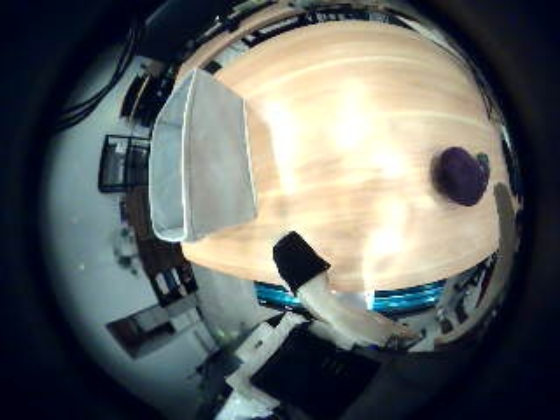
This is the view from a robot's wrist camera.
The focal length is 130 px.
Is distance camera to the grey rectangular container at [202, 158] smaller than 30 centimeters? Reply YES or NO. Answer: YES
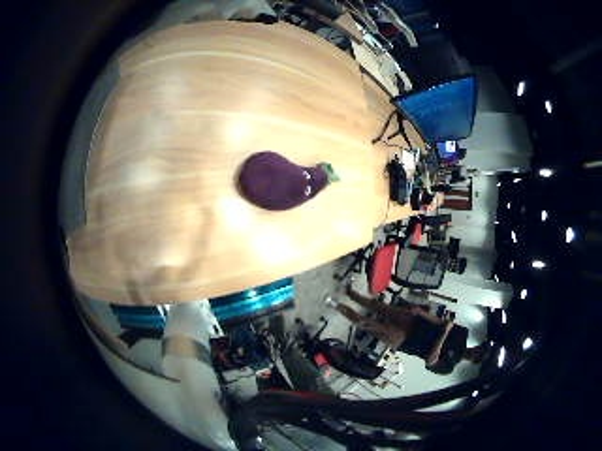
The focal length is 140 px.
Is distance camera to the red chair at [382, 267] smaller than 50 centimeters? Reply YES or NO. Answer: NO
